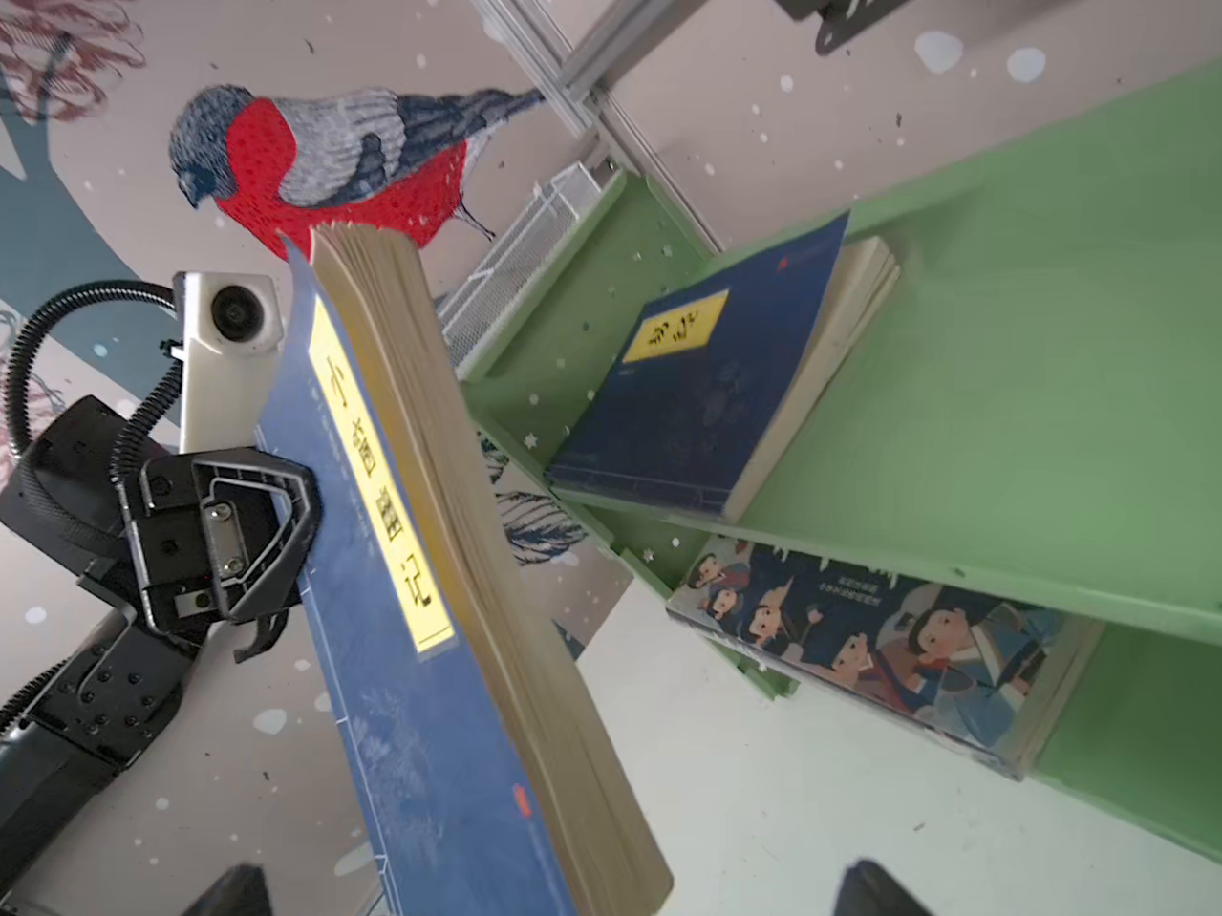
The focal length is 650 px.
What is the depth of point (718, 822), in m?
0.514
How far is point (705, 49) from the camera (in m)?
0.614
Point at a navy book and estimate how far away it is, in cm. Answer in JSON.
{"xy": [662, 445], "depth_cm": 31.6}
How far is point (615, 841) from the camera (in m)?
0.158
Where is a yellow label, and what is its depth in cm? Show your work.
Location: (419, 600)
Opposite edges: (313, 325), (438, 644)
Size in pixels = sqrt((438 - 313)^2 + (644 - 325)^2) = 343 px
Real size ≈ 9.7 cm
Depth = focal length * real size / size in pixels = 650 * 9.7 / 343 = 18.4 cm
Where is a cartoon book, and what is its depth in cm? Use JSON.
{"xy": [968, 660], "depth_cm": 28.5}
